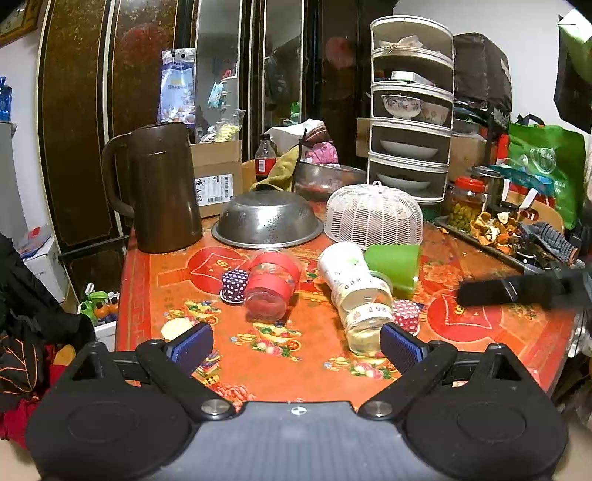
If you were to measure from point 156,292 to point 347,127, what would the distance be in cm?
136.6

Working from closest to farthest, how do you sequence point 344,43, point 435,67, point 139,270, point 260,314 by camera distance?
point 260,314, point 139,270, point 435,67, point 344,43

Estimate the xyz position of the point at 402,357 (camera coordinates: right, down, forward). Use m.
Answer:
(0.048, 0.043, 0.112)

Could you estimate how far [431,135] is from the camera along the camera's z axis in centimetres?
59.5

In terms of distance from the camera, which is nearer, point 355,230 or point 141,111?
point 355,230

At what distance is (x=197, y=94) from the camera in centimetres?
91.2

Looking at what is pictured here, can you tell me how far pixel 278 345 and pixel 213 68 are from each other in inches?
44.56

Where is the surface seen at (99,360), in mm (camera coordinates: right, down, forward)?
(-68, 34, 73)

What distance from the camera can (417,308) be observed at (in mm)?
316

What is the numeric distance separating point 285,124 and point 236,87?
12.25 inches

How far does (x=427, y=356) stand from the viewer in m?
0.085

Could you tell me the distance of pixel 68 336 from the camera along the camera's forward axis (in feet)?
2.176

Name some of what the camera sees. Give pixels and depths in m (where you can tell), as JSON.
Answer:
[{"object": "clear cup", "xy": [365, 307]}, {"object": "brown pitcher", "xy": [157, 189], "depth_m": 0.474}, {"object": "white mesh dome", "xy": [374, 217]}, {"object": "upturned steel colander", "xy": [267, 224], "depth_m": 0.549}, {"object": "tiered dish rack", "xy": [411, 111], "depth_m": 0.558}]

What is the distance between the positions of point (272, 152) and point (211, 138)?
0.182 meters

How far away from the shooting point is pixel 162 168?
1.525 feet

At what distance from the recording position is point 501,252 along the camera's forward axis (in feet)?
1.611

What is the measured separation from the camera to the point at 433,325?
1.102ft

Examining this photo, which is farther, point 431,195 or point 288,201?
point 431,195
